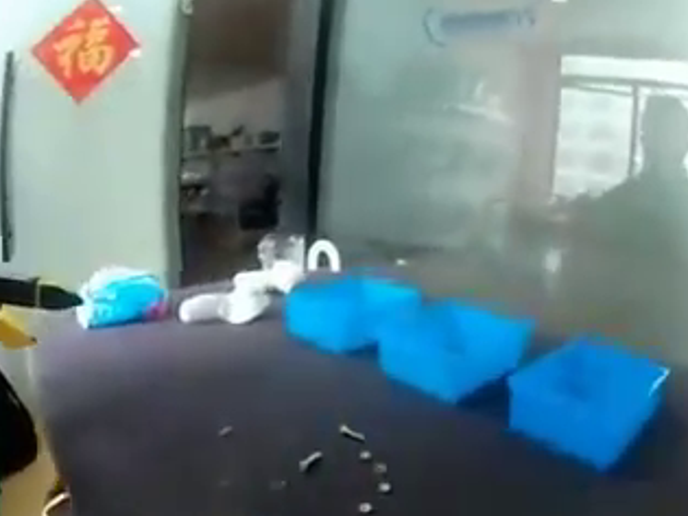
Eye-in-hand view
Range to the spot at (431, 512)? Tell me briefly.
Looking through the camera, the spot at (431, 512) is about 28.1 centimeters away.

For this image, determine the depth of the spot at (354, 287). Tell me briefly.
Measured from the camera, the spot at (354, 287) is 70.8 centimeters away.

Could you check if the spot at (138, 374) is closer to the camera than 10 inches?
no

